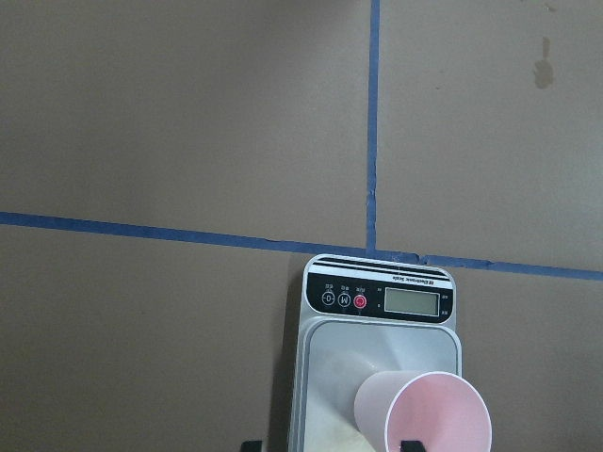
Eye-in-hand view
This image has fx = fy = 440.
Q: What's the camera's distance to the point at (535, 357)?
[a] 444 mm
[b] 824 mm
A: a
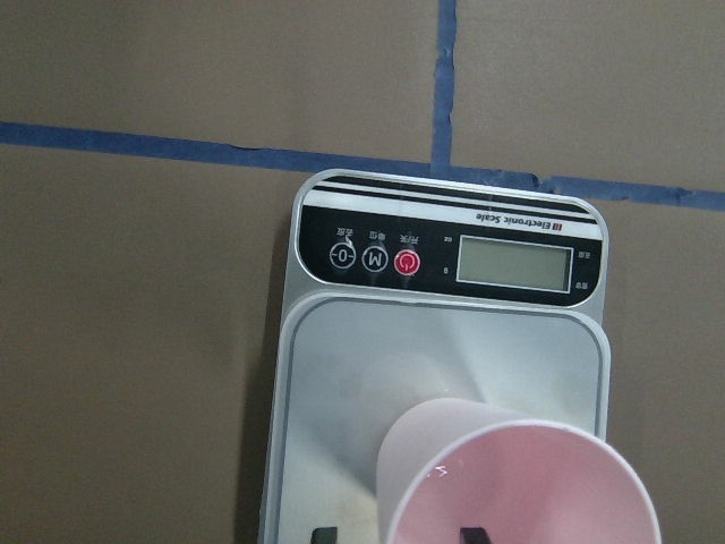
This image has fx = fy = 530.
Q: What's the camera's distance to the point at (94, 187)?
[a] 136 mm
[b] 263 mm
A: b
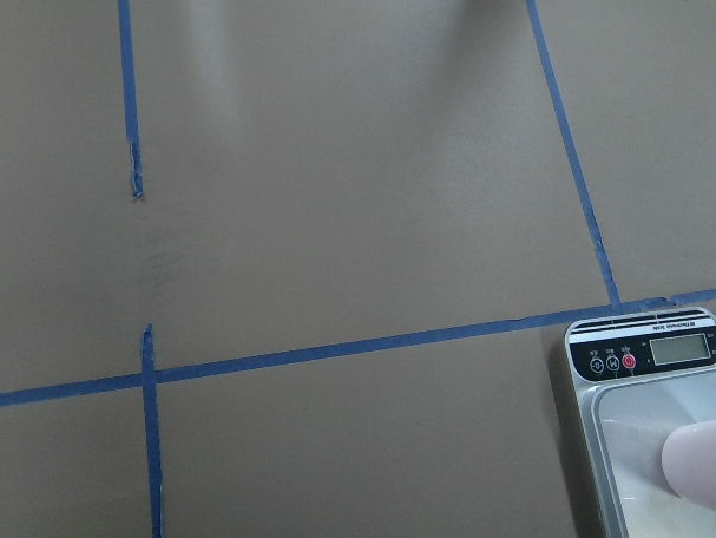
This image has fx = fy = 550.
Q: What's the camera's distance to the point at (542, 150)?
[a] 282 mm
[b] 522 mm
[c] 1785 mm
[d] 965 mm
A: b
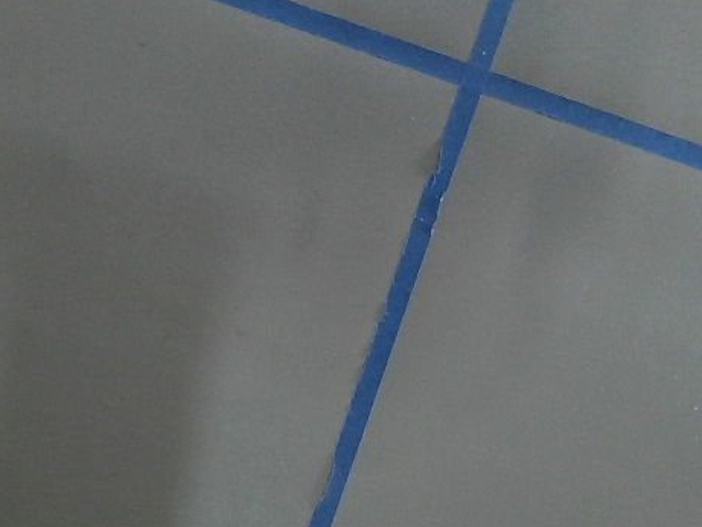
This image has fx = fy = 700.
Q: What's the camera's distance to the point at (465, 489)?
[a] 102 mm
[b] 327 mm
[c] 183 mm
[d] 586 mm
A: b
